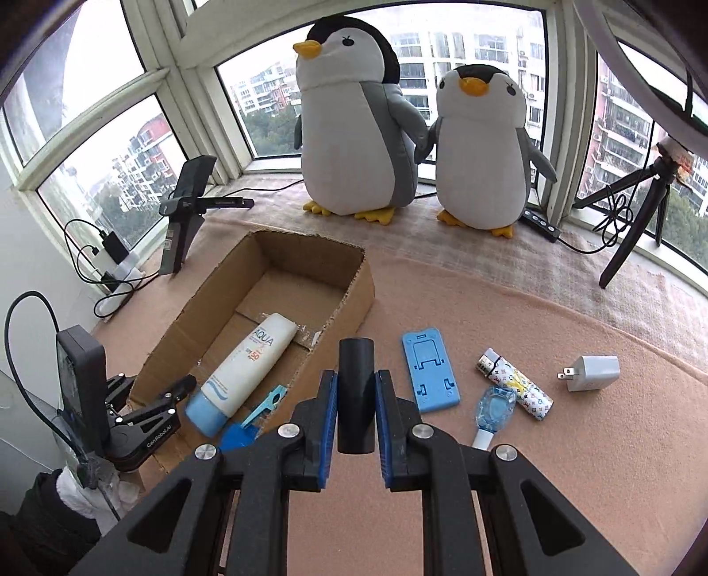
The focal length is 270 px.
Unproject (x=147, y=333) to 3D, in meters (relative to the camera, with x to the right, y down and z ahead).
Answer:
(-0.331, 0.042, 0.342)

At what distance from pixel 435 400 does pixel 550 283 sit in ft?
0.640

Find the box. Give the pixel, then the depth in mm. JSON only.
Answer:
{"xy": [354, 284], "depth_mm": 222}

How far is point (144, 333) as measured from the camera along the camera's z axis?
1.131 feet

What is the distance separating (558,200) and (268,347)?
40.2 centimetres

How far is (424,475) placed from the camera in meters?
0.064

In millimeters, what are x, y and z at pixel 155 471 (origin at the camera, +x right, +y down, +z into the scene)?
(-233, 191, 210)

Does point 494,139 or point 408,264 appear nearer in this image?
point 494,139

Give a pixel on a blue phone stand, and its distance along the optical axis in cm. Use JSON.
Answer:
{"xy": [429, 371], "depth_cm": 22.7}

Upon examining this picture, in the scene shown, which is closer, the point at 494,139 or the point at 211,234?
the point at 494,139

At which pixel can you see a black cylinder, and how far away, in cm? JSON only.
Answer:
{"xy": [355, 355], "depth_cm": 11.3}

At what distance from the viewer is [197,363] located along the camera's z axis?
283mm

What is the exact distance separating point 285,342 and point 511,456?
0.228 m

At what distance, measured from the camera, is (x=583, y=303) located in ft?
0.764

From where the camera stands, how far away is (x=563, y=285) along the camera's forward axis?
252 mm

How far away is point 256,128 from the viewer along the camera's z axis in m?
0.517

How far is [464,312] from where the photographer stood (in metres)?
0.260

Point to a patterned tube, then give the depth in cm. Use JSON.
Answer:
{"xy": [517, 385], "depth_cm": 19.6}

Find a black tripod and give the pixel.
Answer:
(647, 210)

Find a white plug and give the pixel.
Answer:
(591, 371)

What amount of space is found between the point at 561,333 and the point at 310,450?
268 mm

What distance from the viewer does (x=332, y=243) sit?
0.261 meters

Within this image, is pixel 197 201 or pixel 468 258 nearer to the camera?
pixel 468 258
